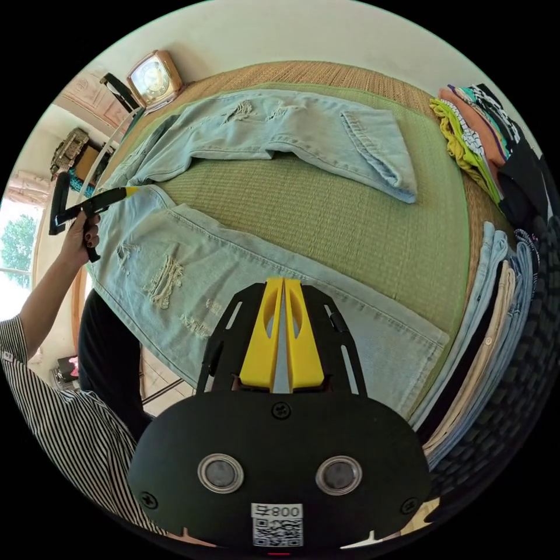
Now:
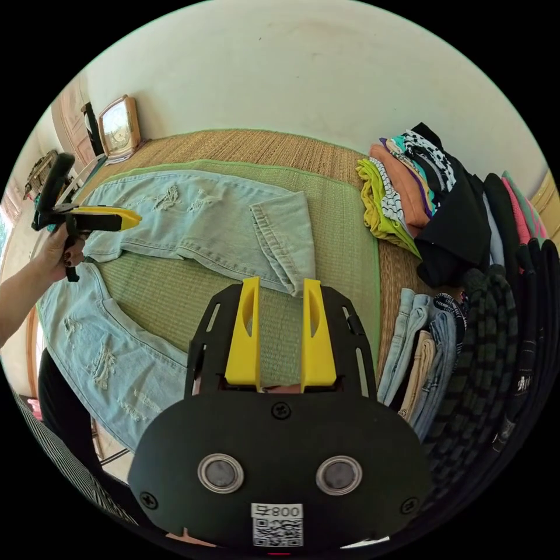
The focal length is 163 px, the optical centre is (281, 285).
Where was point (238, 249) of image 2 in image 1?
[335, 149]
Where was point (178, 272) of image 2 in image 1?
[266, 170]
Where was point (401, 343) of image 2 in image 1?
[486, 272]
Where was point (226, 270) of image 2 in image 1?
[326, 165]
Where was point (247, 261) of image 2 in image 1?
[347, 160]
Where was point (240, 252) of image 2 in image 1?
[337, 152]
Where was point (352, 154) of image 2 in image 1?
[422, 94]
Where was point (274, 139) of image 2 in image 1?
[340, 69]
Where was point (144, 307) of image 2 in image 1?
[225, 207]
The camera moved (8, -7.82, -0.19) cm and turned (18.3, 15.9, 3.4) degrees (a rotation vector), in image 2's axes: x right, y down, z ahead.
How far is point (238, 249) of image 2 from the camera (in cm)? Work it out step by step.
Same point in image 1: (335, 149)
Lens distortion: too large to triangulate
Depth ~ 26.3 cm
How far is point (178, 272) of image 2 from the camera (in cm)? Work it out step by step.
Same point in image 1: (266, 170)
Lens distortion: too large to triangulate
Depth ~ 25.1 cm
